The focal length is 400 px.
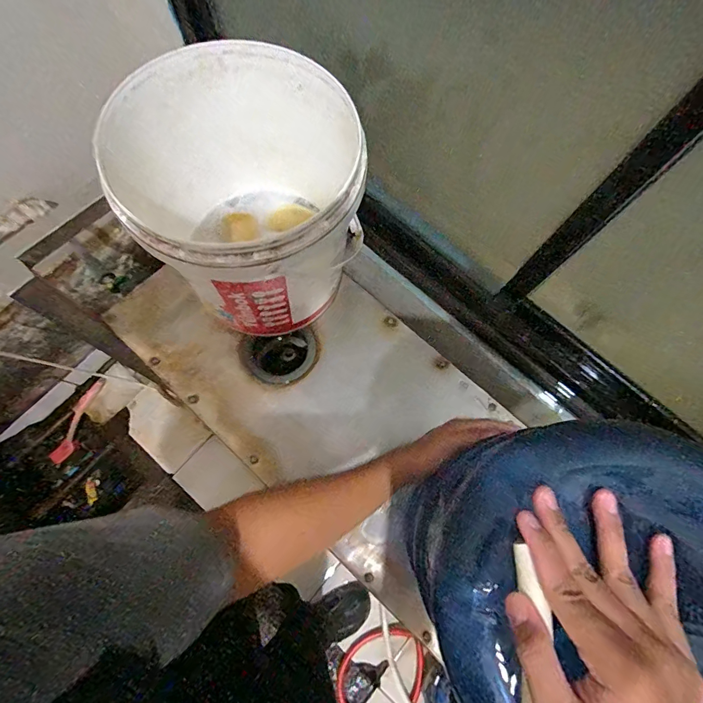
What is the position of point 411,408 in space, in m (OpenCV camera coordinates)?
(0.106, 0.102, 0.717)

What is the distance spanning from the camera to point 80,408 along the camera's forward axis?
1365mm

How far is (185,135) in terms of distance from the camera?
1.930 feet

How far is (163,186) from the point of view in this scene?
62.1 cm

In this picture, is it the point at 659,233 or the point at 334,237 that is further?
the point at 659,233

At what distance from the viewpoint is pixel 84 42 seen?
0.780 metres

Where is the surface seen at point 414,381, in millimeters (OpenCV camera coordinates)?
(114, 55, 723)

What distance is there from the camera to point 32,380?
1.141 metres

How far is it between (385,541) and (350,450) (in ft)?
0.496

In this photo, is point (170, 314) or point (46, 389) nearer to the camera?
point (170, 314)

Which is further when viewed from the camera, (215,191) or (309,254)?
(215,191)

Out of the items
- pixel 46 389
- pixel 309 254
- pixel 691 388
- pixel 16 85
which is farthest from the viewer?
pixel 46 389

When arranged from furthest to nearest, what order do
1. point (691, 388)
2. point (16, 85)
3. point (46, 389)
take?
point (46, 389), point (691, 388), point (16, 85)

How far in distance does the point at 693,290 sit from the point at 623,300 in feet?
0.389

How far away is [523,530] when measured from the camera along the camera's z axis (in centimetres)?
26.4

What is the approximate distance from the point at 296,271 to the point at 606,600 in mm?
435

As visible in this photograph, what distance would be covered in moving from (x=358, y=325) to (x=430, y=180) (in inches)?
12.11

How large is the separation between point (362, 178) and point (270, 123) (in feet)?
0.885

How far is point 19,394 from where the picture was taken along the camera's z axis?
3.739 feet

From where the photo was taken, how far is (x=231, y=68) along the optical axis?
549 millimetres

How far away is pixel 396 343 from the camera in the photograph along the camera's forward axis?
730 millimetres

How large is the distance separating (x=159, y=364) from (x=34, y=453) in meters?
1.021

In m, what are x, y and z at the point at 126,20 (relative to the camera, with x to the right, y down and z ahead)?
(-0.478, -0.705, 0.856)
